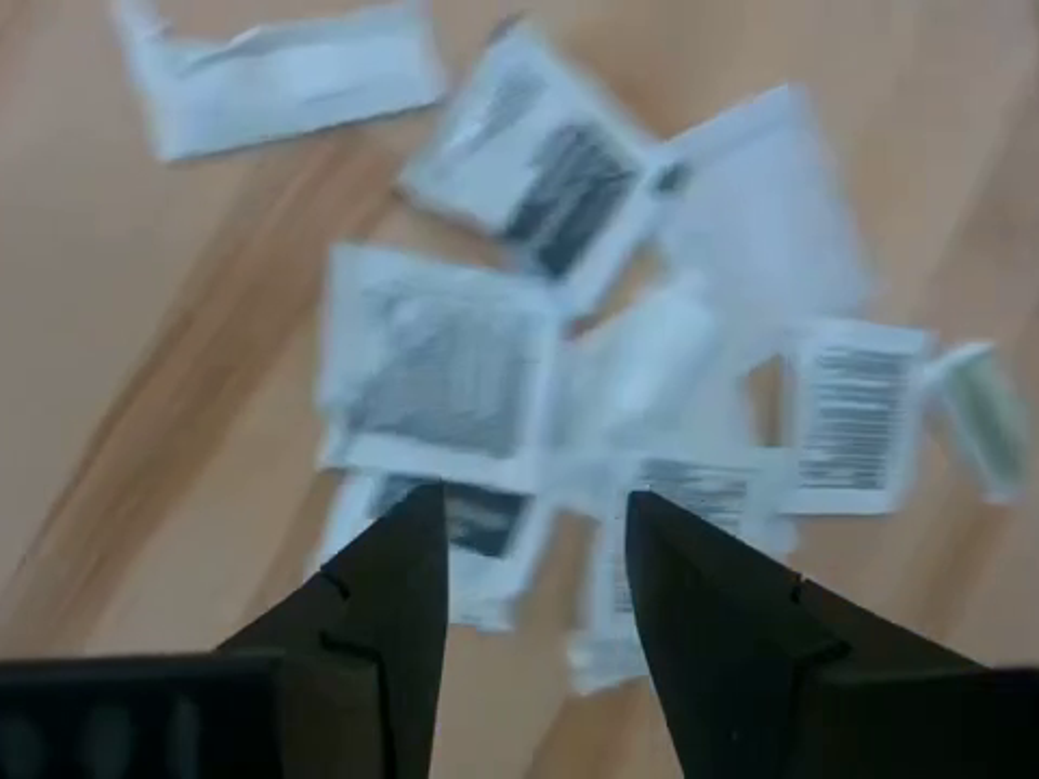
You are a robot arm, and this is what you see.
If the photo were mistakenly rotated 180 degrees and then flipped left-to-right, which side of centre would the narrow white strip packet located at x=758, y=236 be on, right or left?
right
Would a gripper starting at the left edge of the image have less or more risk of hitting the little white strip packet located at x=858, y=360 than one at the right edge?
less
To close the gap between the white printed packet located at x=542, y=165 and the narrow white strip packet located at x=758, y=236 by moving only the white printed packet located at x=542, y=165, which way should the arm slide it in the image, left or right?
right
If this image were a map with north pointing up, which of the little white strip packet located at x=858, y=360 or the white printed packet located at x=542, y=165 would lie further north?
the white printed packet
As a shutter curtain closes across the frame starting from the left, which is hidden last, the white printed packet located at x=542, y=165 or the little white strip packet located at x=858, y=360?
the little white strip packet
